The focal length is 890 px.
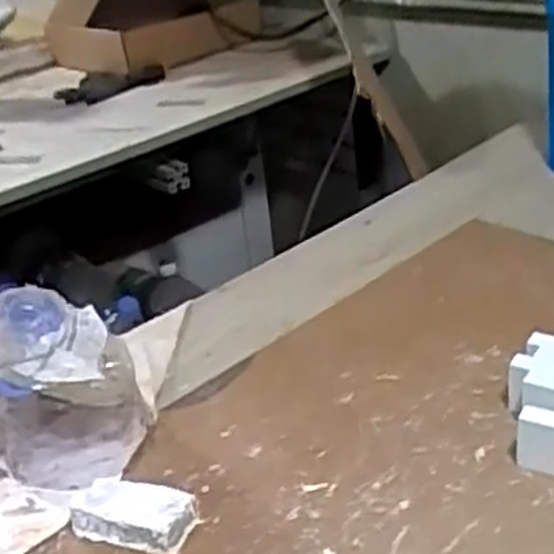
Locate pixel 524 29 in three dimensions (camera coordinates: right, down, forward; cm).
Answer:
(41.0, -41.1, 144.9)

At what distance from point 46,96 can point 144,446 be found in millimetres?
1240

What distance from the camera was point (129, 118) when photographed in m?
1.456

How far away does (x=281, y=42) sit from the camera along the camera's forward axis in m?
1.661

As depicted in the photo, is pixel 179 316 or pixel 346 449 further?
pixel 179 316

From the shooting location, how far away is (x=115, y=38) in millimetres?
1590

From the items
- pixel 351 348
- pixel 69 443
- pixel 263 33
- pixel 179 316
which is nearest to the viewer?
pixel 69 443

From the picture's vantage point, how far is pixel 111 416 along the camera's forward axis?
0.668 m

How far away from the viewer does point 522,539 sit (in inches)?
20.37

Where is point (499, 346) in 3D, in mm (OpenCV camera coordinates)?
(177, 55, 697)

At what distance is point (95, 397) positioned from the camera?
58.9 centimetres

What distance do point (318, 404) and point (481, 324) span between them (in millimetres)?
157

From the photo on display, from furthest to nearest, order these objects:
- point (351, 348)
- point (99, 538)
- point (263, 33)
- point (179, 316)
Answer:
point (263, 33)
point (179, 316)
point (351, 348)
point (99, 538)

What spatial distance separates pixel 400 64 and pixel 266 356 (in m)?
0.925

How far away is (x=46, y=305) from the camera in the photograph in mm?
602

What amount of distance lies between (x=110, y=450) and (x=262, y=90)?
0.982m

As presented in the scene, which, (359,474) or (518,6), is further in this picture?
(518,6)

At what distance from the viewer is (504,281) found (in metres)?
0.760

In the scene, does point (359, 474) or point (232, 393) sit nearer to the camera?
point (359, 474)

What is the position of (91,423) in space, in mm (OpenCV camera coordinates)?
(-137, 108, 663)

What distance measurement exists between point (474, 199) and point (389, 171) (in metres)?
0.573

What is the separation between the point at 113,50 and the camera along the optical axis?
165.8 centimetres

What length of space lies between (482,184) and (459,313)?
0.964 feet
